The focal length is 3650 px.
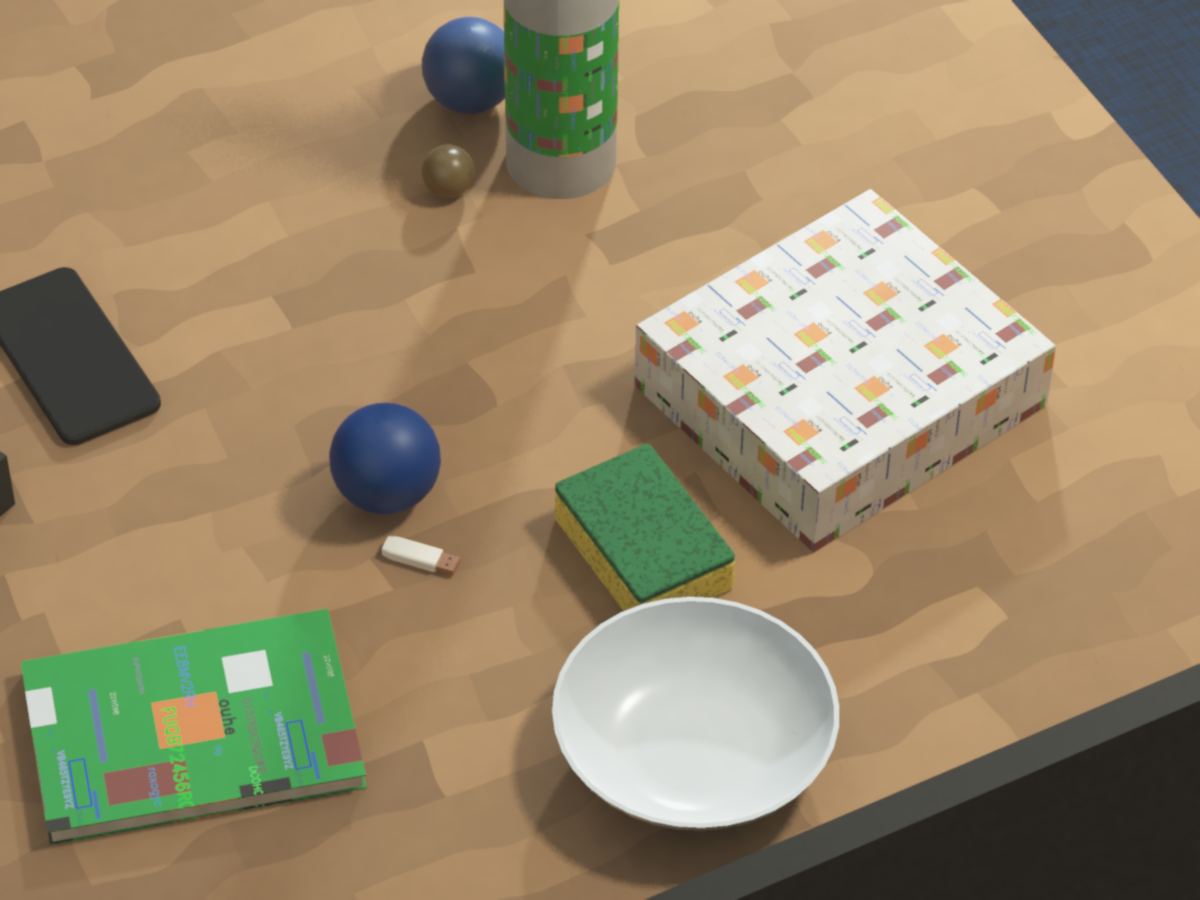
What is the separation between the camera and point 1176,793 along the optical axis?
190.9 cm

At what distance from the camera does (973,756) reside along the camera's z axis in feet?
7.132

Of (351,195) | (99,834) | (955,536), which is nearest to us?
(99,834)

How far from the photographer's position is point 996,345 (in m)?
2.312

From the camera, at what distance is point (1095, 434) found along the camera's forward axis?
234.2cm

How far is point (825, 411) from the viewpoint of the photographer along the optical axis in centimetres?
227.4

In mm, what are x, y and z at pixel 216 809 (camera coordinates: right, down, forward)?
(-225, 211, 2140)

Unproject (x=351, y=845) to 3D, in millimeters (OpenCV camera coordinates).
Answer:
(-145, 231, 2128)

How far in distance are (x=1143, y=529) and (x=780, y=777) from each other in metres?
0.309

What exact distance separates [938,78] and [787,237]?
250 mm

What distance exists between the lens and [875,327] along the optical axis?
2.321 metres

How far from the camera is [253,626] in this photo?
87.28 inches

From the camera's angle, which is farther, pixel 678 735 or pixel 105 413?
pixel 105 413

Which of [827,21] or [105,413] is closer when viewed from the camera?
[105,413]

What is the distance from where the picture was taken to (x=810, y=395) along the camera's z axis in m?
2.283

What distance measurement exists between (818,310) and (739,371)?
7.4 cm

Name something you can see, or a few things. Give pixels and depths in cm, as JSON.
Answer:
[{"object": "phone", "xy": [72, 357], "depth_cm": 236.7}]

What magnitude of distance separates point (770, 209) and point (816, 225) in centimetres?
9.7
